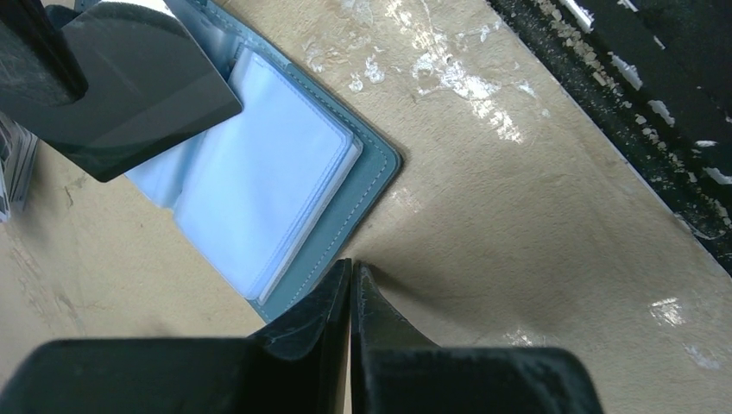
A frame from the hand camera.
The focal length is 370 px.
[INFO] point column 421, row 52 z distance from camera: 4.7 in
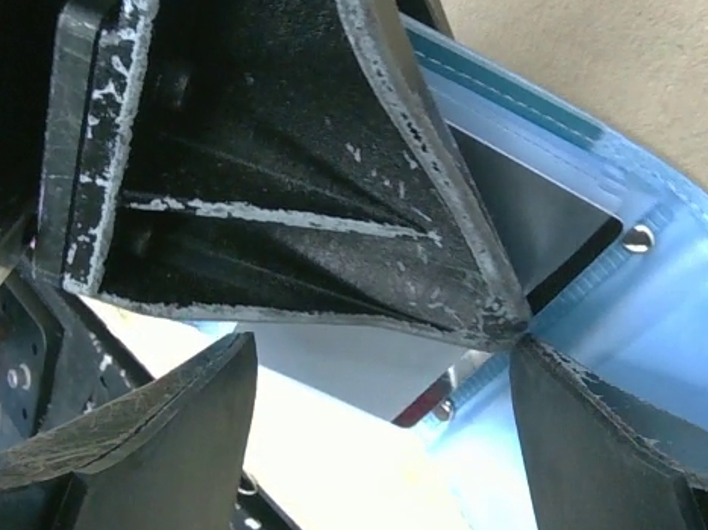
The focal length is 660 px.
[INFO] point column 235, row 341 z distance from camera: 5.3 in
